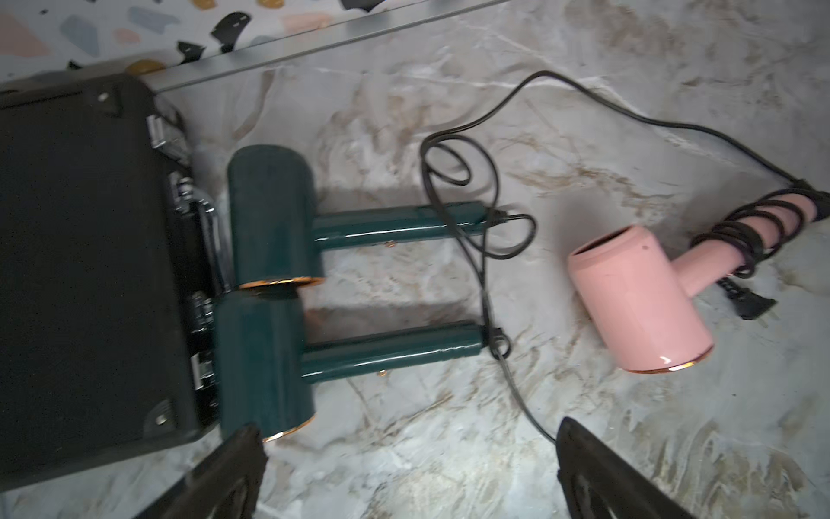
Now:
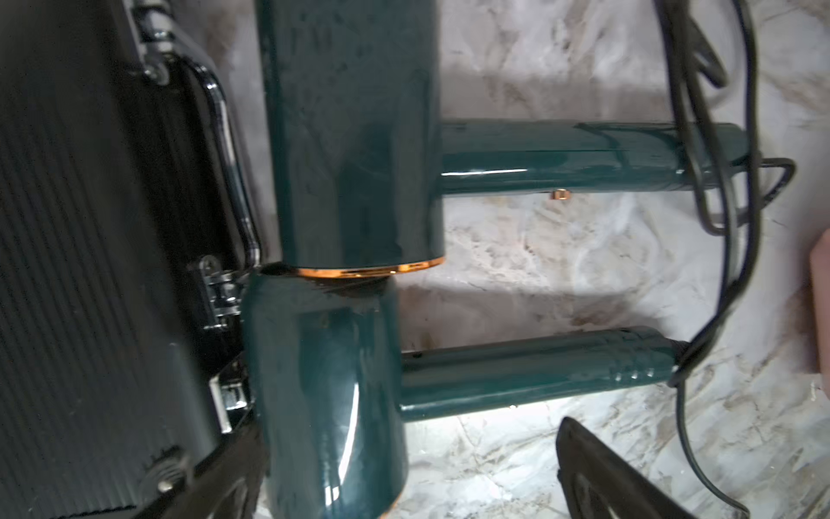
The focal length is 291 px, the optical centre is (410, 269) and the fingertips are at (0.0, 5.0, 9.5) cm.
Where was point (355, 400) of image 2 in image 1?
[270, 358]
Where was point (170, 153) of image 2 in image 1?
[185, 243]
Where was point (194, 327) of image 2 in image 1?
[186, 327]
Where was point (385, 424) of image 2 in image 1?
[291, 377]
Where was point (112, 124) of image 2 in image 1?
[160, 231]
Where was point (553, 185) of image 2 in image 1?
[381, 239]
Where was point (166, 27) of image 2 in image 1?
[189, 189]
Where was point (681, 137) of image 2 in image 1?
[439, 210]
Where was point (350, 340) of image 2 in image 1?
[268, 321]
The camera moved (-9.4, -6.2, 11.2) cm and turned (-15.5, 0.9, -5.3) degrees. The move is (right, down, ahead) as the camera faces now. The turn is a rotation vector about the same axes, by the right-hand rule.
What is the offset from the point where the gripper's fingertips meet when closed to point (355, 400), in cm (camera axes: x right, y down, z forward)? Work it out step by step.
In image 1: (270, 358)
Lens distortion: small
Corrected for the turn = (270, 358) rotated by (15.5, -0.9, 5.3) degrees = (266, 264)
Parallax in y = 264 − 400 = -136 px
Pixels from centre = 264 − 269 = -5 px
Depth = (focal length × move down − pixels from centre × move ahead) / parallax = (291 × (-6.2) − (-5) × 11.2) / (-136) = (-1804.2 − (-56)) / (-136) = -1748.2 / (-136) = 12.9 cm
Right of the camera ≈ -2.4 cm
Down from the camera ≈ 5.4 cm
From the fingertips = (right, down, depth) − fingertips = (-2.4, 5.4, 12.9) − (0.0, 5.0, 9.5) = (-2.4, 0.4, 3.4) cm
Between the fingers? no
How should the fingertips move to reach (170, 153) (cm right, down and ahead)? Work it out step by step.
In image 1: (185, 243)
Lens distortion: small, but non-square pixels can throw off triangulation
Depth by eye ≈ 12.5 cm
Right of the camera ≈ -10.3 cm
Down from the camera ≈ -4.7 cm
From the fingertips = (right, down, depth) − fingertips = (-10.3, -4.7, 12.5) − (0.0, 5.0, 9.5) = (-10.3, -9.7, 3.0) cm
Between the fingers? no
